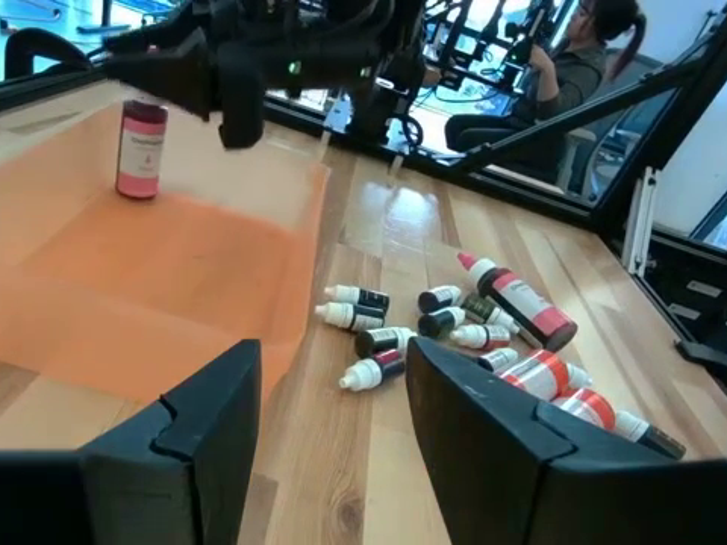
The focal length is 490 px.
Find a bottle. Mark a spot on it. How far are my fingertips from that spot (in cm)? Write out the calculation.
Where the fingertips would meet: pixel (338, 363), depth ≈ 11.0 cm
Bottle: pixel (550, 326), depth ≈ 37.9 cm
Ahead = object depth − fingertip depth = 37.9 − 11.0 = 26.9 cm
Right of the fingertips ≈ 19.0 cm
Down from the fingertips ≈ 1.9 cm
Straight-line distance = √(ahead² + right² + down²) = √(26.9² + 19.0² + 1.9²) = 33.0 cm
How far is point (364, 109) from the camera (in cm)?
68.6
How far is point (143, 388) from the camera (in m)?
0.241
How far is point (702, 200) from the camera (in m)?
2.940
